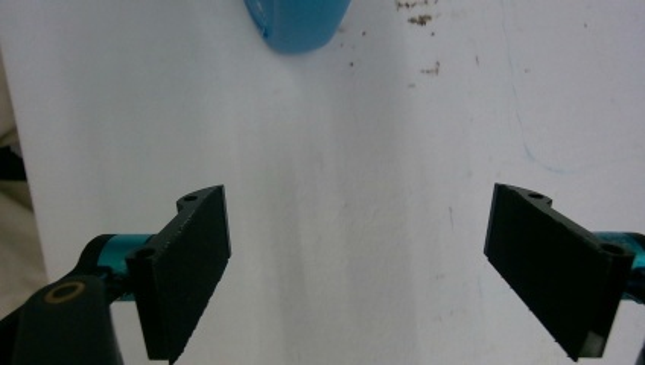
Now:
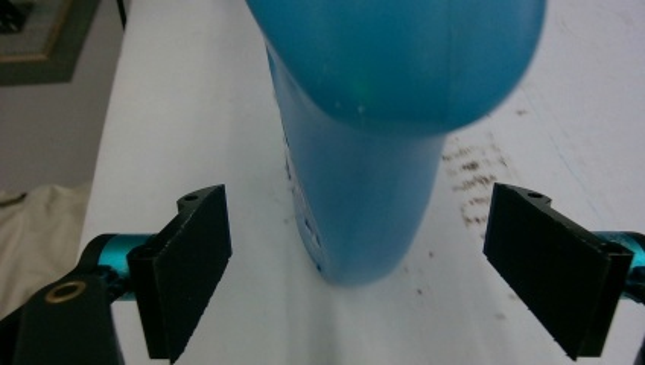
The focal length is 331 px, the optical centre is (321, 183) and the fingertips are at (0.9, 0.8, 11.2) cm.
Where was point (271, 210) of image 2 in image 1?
out of view
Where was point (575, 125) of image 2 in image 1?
out of view
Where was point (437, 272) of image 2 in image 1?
[367, 49]
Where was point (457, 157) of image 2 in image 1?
out of view
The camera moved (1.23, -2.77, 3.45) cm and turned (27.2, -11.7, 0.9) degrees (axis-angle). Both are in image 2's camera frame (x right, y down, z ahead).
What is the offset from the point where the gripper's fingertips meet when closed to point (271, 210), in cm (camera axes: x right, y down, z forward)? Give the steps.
Match in image 1: out of view, so can't triangulate
Depth by eye ≈ 19.6 cm
Right of the camera = (x - centre x) × depth / focal length = (271 - 321) × 19.6 / 331 = -3.0 cm
Down from the camera = (y - centre y) × depth / focal length = (210 - 183) × 19.6 / 331 = 1.6 cm
From the fingertips = (right, down, depth) - fingertips = (-3.0, 1.6, 19.6) - (0.9, 0.8, 11.2) = (-3.9, 0.8, 8.4) cm
Between the fingers? no
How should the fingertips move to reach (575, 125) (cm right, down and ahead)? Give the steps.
Match in image 1: out of view, so can't triangulate
Depth by eye ≈ 21.7 cm
Right of the camera ≈ 16.9 cm
Down from the camera ≈ -3.8 cm
From the fingertips = (right, down, depth) - fingertips = (16.9, -3.8, 21.7) - (0.9, 0.8, 11.2) = (16.0, -4.6, 10.5) cm
Between the fingers? no
